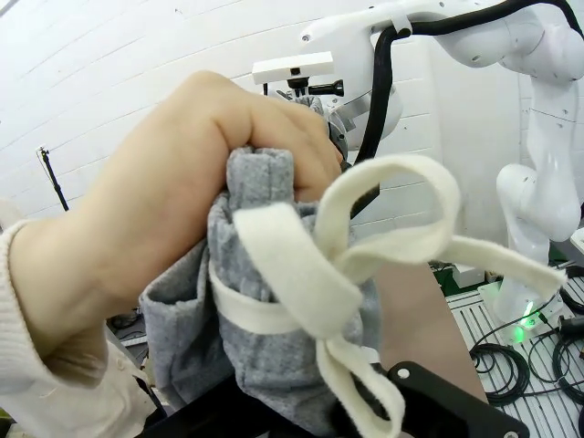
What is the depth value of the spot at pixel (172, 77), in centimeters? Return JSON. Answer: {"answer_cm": 148.8}
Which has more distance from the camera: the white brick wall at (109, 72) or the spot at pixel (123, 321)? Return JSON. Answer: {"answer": "spot at pixel (123, 321)"}
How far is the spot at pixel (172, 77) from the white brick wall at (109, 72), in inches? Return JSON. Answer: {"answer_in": 15.3}
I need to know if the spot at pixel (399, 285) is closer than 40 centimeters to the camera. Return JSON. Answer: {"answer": false}
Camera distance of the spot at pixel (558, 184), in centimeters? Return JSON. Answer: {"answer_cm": 46.8}
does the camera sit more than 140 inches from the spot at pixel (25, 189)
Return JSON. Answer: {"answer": false}
